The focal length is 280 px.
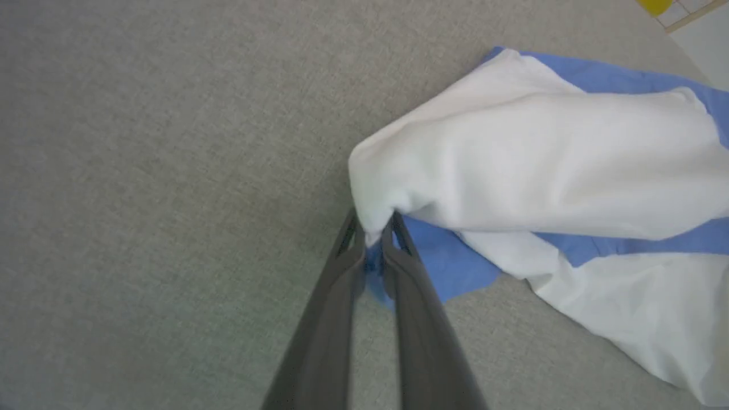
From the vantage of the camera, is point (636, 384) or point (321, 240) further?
point (636, 384)

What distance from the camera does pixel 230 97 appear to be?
0.146 meters

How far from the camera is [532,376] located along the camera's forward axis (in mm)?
165

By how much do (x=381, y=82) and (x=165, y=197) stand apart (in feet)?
0.432

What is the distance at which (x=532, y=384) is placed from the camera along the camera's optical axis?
0.540 feet

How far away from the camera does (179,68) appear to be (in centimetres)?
14.2

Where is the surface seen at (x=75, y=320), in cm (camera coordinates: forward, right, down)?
(11.8, -12.9, 5.6)

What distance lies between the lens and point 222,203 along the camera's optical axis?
0.138m

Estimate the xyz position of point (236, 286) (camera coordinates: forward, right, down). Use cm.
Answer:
(13.5, -6.1, 4.4)

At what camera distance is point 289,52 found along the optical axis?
15.8 cm

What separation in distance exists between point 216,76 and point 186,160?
0.156 ft

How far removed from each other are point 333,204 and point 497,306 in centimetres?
11.5

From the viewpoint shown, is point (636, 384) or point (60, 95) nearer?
point (60, 95)

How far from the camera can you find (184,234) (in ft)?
0.434

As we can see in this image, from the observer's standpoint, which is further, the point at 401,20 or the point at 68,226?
the point at 401,20

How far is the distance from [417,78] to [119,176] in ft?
0.558

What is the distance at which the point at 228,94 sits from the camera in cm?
14.6

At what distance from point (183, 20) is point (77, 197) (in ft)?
0.342

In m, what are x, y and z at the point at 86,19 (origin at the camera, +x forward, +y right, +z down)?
(0.136, -0.143, -0.091)

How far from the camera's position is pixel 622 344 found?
0.598 ft

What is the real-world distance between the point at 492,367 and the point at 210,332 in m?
0.155
